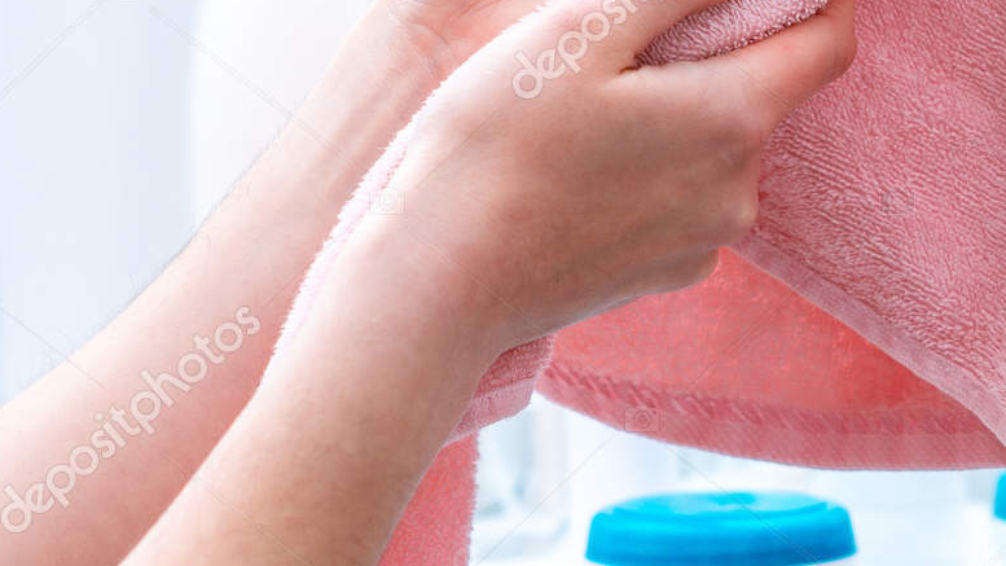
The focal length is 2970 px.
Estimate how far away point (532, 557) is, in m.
1.11
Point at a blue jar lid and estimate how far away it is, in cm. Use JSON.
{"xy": [719, 531], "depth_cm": 94.0}
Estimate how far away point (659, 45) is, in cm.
76.0
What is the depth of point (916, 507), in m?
1.01
